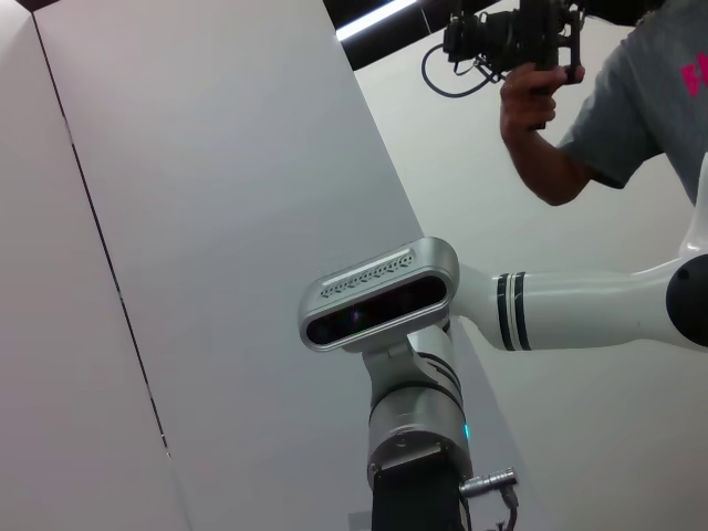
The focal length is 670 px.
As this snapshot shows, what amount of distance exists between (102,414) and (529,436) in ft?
4.274

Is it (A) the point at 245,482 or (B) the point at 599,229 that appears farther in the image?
(B) the point at 599,229

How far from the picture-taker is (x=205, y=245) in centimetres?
90.5

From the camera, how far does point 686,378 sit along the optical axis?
68.67 inches

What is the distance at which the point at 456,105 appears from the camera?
6.681 feet

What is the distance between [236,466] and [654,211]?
57.83 inches

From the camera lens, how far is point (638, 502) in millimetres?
1709

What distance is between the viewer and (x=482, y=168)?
6.463 ft

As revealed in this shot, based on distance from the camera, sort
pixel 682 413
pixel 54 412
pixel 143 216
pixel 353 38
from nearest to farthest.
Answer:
pixel 54 412 → pixel 143 216 → pixel 682 413 → pixel 353 38

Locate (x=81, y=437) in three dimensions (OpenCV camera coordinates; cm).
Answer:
(-29.2, 18.7, 75.1)

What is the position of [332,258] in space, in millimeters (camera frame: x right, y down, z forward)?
(-18, -13, 878)

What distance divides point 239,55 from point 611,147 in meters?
0.533

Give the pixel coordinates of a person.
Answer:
(641,100)

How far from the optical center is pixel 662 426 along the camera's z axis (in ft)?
5.677

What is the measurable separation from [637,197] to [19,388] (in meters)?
1.672

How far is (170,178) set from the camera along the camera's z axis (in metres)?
0.927

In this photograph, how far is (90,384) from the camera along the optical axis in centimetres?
79.5

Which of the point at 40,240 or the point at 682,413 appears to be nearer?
the point at 40,240
